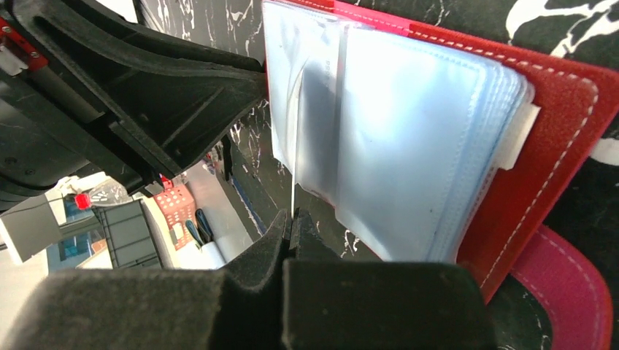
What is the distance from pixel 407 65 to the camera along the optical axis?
0.097 m

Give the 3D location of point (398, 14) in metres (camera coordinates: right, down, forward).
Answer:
(0.030, -0.056, 0.107)

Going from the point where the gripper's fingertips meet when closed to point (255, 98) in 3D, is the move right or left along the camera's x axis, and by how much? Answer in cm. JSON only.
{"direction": "left", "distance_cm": 2.6}

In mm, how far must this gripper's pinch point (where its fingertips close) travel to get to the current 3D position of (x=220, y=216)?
420

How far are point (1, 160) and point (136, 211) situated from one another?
8.776ft

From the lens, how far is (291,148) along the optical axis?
0.173 m

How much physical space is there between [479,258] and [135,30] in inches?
7.39

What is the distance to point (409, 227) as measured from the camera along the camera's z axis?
0.378 ft

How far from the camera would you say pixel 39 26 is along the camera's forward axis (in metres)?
0.113

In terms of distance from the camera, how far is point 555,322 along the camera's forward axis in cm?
9.3

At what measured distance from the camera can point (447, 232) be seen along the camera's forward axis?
0.334 ft

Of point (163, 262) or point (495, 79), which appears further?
point (163, 262)

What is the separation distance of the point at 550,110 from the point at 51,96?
174 mm

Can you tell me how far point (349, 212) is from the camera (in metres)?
0.143

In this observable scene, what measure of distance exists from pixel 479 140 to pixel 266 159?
0.195 metres

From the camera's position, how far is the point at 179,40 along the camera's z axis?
180 millimetres

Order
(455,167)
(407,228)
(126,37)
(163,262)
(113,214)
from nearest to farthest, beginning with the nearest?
(455,167), (407,228), (126,37), (163,262), (113,214)

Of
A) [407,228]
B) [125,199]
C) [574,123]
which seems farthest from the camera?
[125,199]

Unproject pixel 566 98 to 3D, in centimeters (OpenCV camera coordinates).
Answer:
(6.0, -1.9, 7.3)

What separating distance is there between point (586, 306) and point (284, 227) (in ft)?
0.298

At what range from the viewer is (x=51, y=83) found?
4.99 inches

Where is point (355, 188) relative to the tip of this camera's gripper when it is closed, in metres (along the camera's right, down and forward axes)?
(0.027, -0.013, -0.015)

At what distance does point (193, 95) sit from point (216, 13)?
117mm

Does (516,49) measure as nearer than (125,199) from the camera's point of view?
Yes

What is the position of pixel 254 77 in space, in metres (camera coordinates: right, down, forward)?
(-0.033, -0.061, 0.190)

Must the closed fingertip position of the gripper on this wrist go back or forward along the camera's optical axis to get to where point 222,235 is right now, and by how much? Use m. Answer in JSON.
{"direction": "forward", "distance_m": 0.439}

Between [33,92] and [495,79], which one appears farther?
[33,92]
